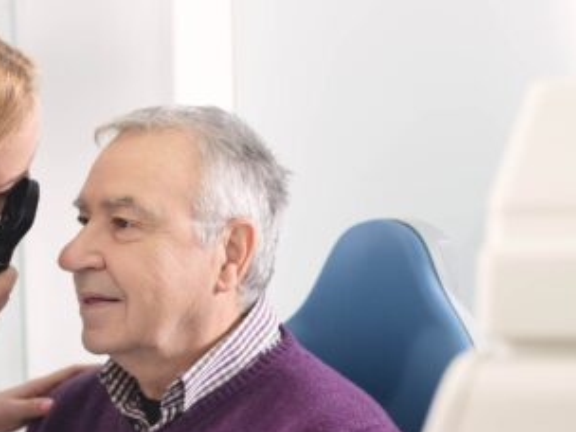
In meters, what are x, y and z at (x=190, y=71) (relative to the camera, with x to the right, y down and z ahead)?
(-0.18, -0.26, 2.15)

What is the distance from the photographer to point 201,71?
6.98 ft

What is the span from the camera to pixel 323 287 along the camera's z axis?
5.27ft

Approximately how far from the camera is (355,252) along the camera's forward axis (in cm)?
154

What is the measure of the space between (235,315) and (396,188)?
364 mm

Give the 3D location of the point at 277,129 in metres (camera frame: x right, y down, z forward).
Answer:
(-0.02, -0.13, 1.83)

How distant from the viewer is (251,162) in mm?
1363

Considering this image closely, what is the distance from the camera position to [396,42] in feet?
5.02

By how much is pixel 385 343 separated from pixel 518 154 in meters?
1.04

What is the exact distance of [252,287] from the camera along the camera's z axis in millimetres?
1407

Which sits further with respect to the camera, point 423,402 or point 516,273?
point 423,402

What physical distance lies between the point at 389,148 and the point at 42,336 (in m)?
0.98

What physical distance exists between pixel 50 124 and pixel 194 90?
10.7 inches

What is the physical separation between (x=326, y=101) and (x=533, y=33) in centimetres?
68

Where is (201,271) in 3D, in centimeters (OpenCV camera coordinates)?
(-10, 6, 135)

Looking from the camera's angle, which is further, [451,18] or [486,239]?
[451,18]

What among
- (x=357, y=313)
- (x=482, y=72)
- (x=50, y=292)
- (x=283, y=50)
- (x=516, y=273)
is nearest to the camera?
(x=516, y=273)

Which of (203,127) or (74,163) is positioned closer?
(203,127)

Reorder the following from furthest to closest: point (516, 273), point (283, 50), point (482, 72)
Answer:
point (283, 50) → point (482, 72) → point (516, 273)

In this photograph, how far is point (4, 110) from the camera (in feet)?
4.11

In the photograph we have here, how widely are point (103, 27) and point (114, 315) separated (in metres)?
1.07

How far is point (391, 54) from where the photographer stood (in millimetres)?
1563

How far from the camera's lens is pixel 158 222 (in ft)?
4.37
